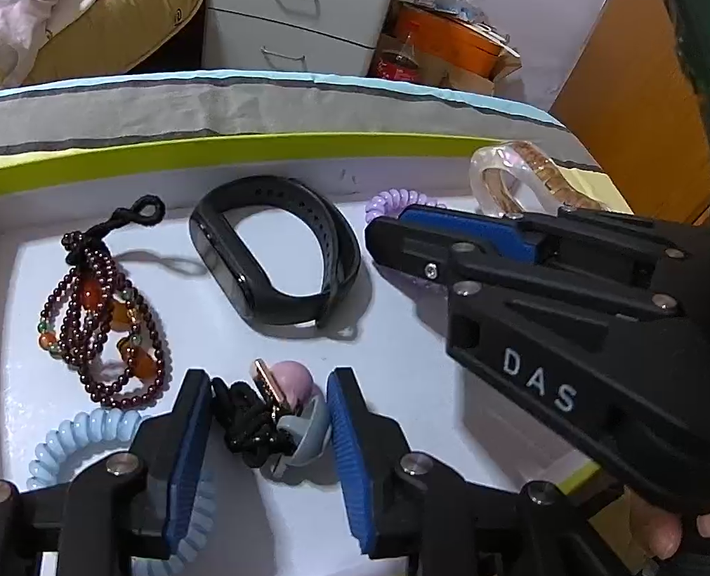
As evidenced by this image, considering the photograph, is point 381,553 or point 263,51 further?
point 263,51

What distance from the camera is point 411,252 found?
14.1 cm

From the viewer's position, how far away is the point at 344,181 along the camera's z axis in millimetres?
184

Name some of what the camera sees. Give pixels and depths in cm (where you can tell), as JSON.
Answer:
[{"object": "hair tie", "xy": [273, 407]}, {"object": "dark beaded bracelet", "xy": [105, 327]}, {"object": "light blue coil", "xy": [77, 440], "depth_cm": 9.8}, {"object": "black wristband", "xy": [273, 250], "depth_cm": 16.2}]

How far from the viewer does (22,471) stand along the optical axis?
0.089 meters

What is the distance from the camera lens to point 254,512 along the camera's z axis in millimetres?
110

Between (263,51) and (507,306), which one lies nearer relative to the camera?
(507,306)

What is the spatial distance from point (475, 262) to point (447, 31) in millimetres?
1069

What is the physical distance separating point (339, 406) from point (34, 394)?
0.093 m

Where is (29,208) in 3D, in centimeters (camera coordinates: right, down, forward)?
(-11.8, -2.9, 12.3)

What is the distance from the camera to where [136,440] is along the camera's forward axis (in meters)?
0.081

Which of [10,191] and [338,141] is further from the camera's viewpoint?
[338,141]

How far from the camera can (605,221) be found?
0.137 meters

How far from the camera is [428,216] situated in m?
0.160

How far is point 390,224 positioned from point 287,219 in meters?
0.045

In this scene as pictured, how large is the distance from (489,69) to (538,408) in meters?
1.156

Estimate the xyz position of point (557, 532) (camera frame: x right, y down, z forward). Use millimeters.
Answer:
(38, 43, 62)

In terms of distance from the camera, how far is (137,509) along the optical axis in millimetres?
63
